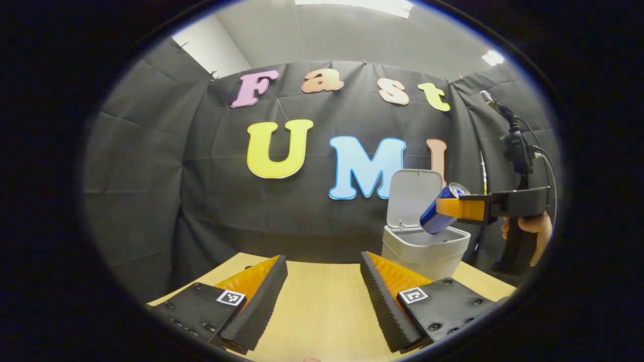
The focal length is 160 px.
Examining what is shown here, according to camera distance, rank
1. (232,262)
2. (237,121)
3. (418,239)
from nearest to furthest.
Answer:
(418,239) < (232,262) < (237,121)

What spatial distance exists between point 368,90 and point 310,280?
115.6 centimetres

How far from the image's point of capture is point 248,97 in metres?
0.81

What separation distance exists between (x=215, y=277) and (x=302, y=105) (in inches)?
40.97

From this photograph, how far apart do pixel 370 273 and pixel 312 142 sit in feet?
2.39

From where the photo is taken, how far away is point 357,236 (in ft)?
2.43

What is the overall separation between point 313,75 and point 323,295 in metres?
1.29

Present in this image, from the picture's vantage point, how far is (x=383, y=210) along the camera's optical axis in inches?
28.73

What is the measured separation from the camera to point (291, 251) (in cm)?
76.0

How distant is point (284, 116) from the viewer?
776mm

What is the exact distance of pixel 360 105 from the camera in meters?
0.76

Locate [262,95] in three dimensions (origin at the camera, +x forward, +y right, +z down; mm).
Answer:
(792, -354, -630)

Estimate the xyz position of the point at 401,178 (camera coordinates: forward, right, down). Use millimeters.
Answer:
(477, 265, -29)

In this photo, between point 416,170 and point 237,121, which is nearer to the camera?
point 416,170

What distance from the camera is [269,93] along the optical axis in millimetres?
792

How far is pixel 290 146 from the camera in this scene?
748 millimetres

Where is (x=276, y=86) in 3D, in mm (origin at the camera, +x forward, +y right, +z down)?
(793, -269, -703)

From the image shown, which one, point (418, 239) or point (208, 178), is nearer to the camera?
point (418, 239)

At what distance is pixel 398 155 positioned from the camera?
2.410 ft

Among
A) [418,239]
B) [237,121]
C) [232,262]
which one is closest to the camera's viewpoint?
[418,239]

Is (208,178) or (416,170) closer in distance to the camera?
(416,170)

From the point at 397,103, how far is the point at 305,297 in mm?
1170

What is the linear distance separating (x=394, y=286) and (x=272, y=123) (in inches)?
33.99
